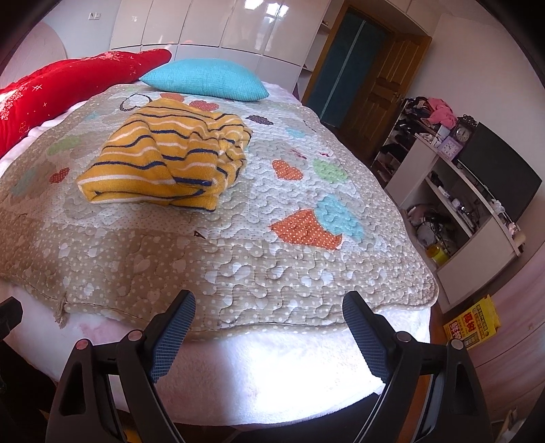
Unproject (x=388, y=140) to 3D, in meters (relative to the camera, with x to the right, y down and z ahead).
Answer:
(1.345, -1.054, 1.896)

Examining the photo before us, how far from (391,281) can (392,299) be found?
28 millimetres

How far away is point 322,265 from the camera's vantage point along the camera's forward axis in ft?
0.76

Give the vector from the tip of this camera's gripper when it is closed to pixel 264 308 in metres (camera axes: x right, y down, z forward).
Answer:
(-0.005, 0.029, 0.048)

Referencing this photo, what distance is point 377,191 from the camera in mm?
408

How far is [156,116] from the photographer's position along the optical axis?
9.53 inches

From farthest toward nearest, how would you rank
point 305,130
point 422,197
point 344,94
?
1. point 344,94
2. point 422,197
3. point 305,130

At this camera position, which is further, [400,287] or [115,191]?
[400,287]

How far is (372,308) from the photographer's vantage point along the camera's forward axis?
8.28 inches

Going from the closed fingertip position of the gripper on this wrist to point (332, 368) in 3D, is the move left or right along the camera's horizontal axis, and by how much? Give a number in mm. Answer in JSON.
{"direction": "right", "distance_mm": 60}

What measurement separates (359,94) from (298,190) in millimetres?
3265

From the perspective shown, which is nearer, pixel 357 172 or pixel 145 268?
pixel 145 268

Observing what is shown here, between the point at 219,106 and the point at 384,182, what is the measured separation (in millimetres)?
1965

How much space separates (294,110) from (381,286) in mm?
698

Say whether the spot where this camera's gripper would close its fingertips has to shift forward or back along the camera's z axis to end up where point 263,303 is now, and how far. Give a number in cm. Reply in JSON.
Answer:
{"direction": "forward", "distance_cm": 5.0}

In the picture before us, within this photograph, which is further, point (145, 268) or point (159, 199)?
point (159, 199)

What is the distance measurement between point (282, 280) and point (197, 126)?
0.22 m

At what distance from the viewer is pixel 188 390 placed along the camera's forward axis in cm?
12.1

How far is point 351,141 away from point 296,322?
122.58 inches

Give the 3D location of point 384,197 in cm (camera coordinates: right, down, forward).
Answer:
(25.0, -8.0, 40.1)

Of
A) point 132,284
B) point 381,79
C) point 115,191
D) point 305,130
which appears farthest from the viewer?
point 381,79

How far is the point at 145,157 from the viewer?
0.19m

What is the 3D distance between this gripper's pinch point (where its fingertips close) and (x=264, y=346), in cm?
6.6

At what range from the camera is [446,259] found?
3.371 feet

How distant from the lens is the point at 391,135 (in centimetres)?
184.7

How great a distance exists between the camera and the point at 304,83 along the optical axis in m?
2.24

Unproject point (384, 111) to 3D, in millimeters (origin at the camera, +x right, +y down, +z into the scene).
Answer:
(1451, -1550, 2009)
